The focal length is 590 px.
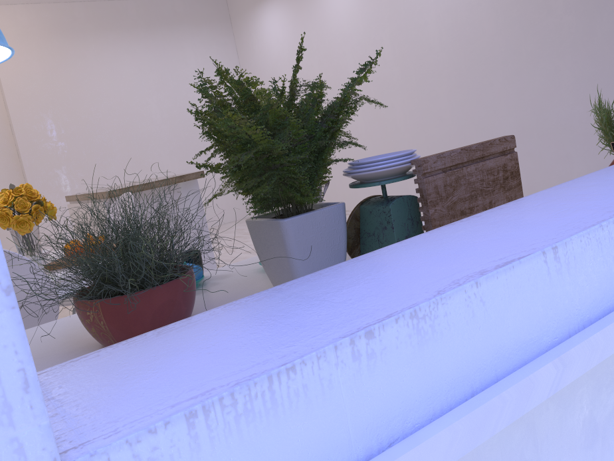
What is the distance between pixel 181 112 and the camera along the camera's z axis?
7.43 metres

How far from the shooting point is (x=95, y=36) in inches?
268

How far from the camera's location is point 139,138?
281 inches

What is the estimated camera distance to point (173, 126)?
24.2 feet

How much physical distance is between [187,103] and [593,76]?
4.88 metres

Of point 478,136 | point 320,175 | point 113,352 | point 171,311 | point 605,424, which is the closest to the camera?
point 113,352

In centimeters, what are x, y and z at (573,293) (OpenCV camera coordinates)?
(24, 6, 55)

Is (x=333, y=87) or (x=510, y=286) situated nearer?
(x=510, y=286)

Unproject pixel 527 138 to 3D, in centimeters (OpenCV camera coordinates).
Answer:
(174, -73, 467)

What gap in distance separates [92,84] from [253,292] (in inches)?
246

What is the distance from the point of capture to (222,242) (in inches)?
247

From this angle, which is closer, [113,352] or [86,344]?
[113,352]

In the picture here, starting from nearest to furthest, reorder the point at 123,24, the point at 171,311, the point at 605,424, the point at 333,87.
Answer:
the point at 605,424, the point at 171,311, the point at 333,87, the point at 123,24

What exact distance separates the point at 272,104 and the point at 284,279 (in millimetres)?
361

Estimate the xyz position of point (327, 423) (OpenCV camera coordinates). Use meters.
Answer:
(0.01, 0.13, 0.39)

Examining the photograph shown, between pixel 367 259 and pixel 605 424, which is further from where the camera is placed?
pixel 605 424

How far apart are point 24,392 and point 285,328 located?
0.20 metres

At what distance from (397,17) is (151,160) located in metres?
3.46

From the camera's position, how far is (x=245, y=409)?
36cm

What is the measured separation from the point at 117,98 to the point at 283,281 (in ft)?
21.0

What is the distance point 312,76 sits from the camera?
6.68 meters

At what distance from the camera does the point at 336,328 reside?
1.38 ft

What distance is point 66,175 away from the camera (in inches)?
262
